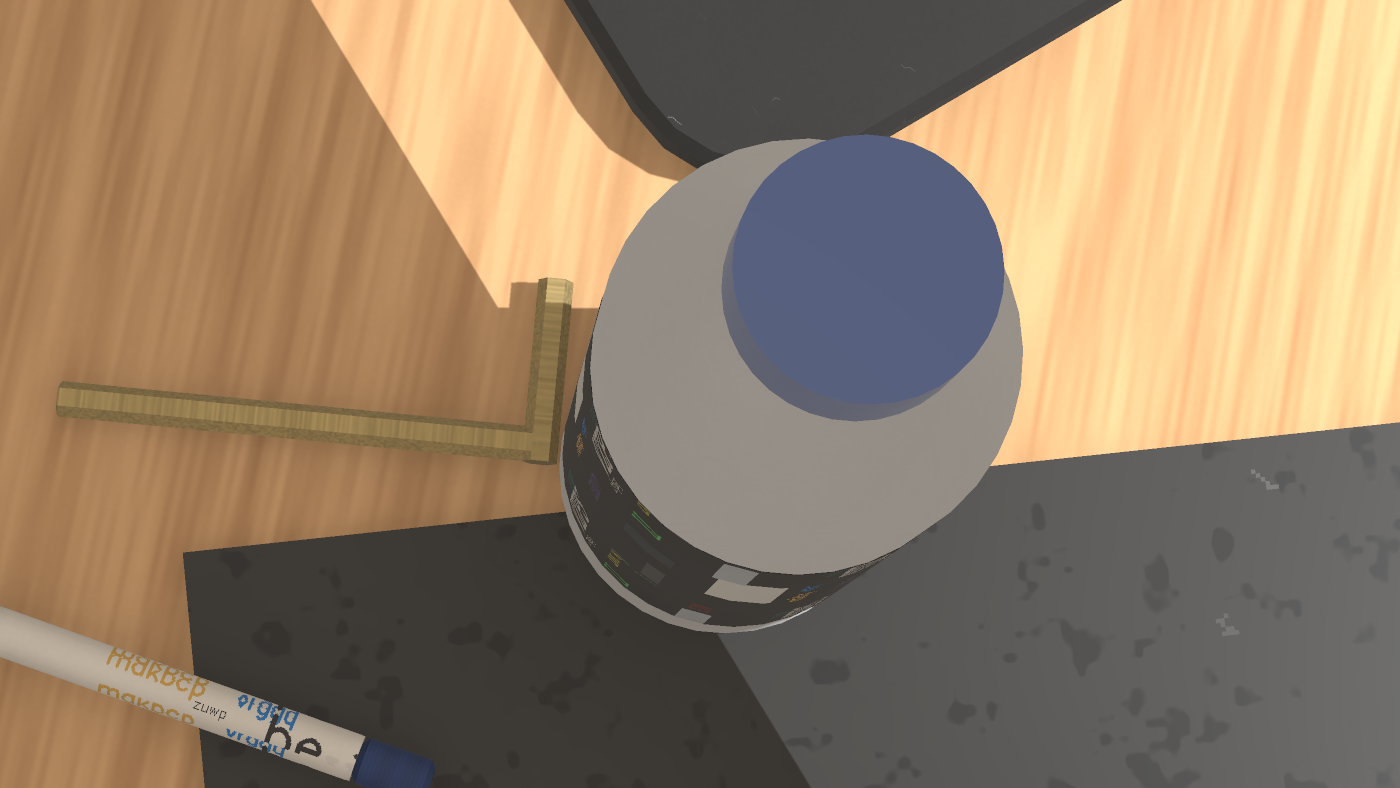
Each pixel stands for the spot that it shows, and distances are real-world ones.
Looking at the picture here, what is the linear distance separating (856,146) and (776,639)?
179 millimetres

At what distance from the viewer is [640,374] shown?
377 millimetres

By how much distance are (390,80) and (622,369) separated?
0.150 m

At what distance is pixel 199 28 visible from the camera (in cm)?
51.5

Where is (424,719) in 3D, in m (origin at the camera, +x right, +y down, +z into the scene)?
(-0.044, 0.052, 0.498)

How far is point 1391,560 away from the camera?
51.5 centimetres

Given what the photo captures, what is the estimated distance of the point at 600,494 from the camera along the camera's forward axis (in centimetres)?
43.6

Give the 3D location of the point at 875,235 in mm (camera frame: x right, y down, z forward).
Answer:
(19, -17, 338)

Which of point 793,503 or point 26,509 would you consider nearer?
point 793,503

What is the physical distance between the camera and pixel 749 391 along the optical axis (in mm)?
358

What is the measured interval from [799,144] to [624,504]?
5.9 centimetres

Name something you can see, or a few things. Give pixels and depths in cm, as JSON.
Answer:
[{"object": "bottle", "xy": [789, 379], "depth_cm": 33.6}]

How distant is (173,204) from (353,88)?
36mm

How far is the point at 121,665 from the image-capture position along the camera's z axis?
488mm

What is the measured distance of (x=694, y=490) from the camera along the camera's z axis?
1.244 ft

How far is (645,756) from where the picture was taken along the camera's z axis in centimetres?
50.0

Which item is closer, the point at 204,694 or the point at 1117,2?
the point at 204,694

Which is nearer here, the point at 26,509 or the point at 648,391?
the point at 648,391
